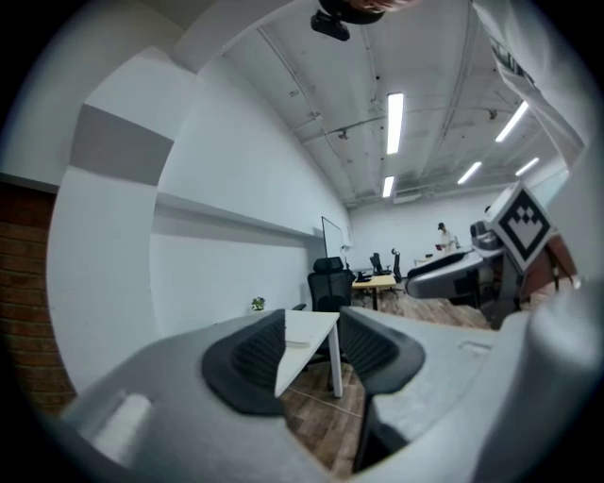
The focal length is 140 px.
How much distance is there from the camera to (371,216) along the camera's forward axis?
4.389 metres

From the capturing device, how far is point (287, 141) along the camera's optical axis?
5.080ft

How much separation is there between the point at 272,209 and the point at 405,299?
2990 mm

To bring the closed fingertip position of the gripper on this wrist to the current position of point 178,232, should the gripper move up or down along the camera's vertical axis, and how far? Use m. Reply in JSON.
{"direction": "up", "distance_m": 0.098}

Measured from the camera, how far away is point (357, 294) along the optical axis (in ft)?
10.806

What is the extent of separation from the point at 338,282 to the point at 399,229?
3658 millimetres

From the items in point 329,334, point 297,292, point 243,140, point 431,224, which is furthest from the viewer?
point 431,224

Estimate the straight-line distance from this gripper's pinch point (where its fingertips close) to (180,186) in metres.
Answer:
0.769

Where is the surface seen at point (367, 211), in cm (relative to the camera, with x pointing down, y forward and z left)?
(-97.2, 446.4, -203.1)

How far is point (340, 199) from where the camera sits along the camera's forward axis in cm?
389.1

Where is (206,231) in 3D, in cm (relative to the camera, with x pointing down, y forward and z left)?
(-5.7, 75.1, 59.8)

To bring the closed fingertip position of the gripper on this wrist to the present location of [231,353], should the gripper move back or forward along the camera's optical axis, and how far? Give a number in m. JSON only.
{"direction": "back", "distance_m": 0.062}

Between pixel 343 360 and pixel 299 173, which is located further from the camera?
pixel 299 173

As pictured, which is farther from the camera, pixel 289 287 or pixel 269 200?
pixel 289 287

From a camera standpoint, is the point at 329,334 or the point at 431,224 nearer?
the point at 329,334

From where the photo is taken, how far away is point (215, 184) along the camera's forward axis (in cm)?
68.3

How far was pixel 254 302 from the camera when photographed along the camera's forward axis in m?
0.912

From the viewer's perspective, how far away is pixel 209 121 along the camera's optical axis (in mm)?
632

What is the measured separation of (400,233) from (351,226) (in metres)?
1.568

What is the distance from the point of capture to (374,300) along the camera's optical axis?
181.7 cm

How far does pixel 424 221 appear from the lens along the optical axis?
12.036 feet

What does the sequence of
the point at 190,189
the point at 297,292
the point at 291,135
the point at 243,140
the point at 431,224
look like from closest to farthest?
the point at 190,189, the point at 243,140, the point at 297,292, the point at 291,135, the point at 431,224

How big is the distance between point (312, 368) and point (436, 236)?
4.736 m

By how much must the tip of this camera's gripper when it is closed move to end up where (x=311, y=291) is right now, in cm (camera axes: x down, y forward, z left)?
(50.0, 138.2, -5.4)

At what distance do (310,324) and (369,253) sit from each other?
155.36 inches

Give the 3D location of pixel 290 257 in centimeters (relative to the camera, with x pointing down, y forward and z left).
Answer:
(17.2, 150.7, 17.1)
